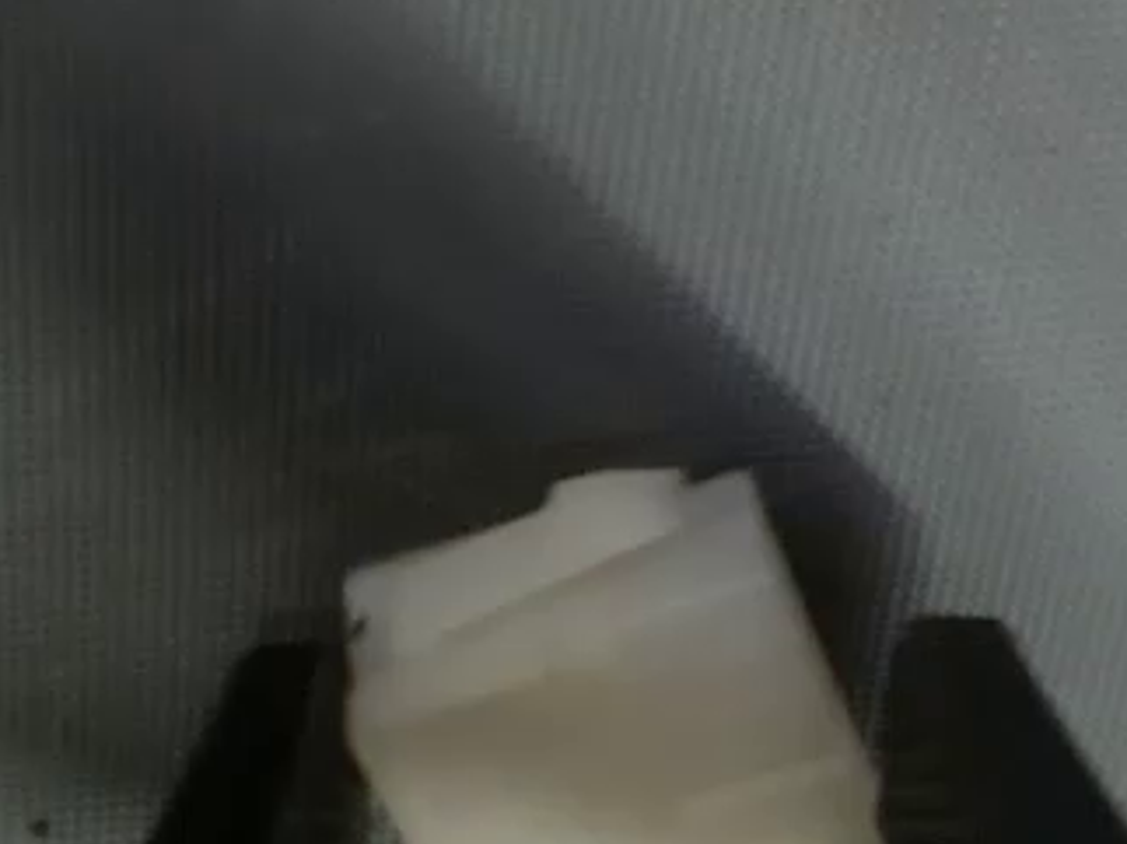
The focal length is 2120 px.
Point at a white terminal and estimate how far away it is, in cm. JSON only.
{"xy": [603, 737], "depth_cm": 11.6}
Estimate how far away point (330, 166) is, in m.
0.12
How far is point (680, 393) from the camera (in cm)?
12.3
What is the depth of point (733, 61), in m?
0.11
